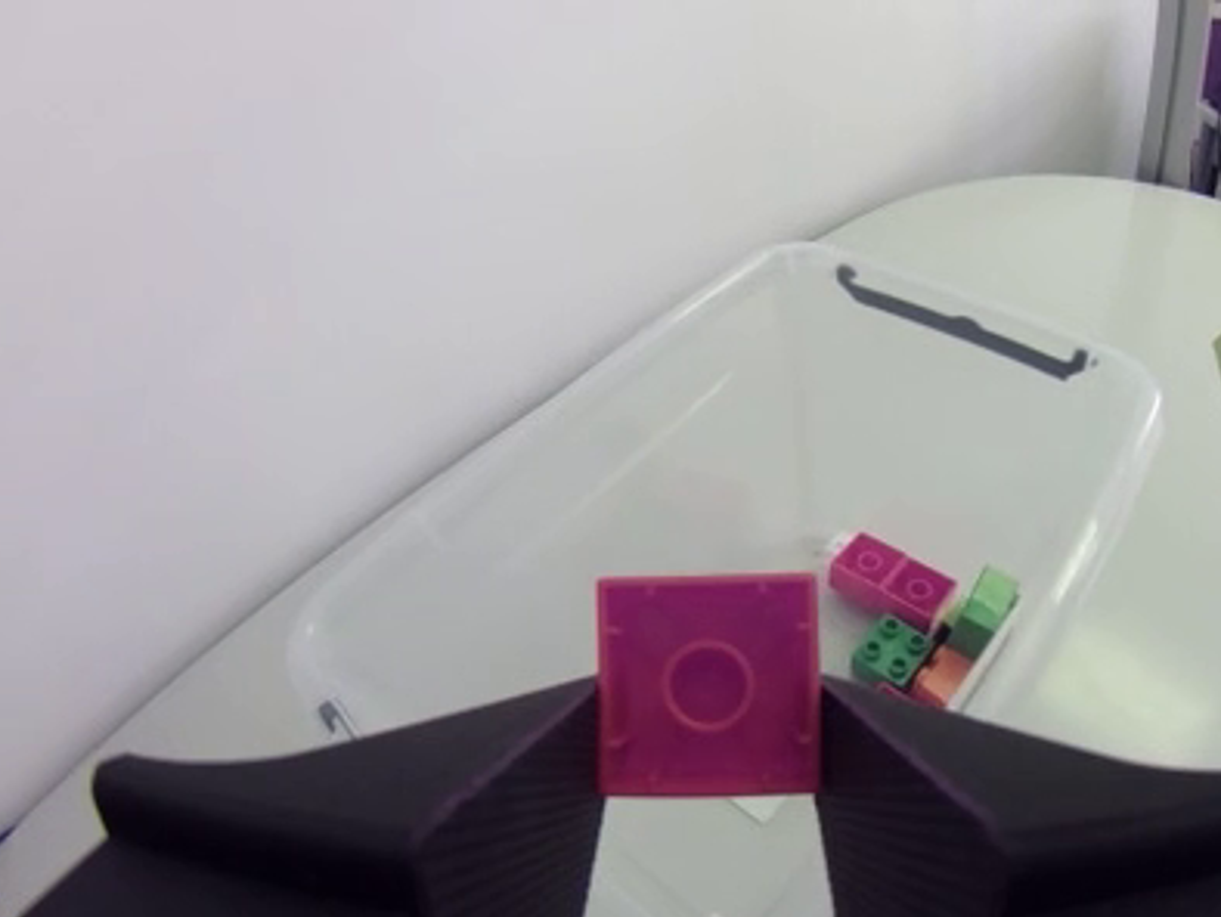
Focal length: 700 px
the pink brick grip opening = 3 cm
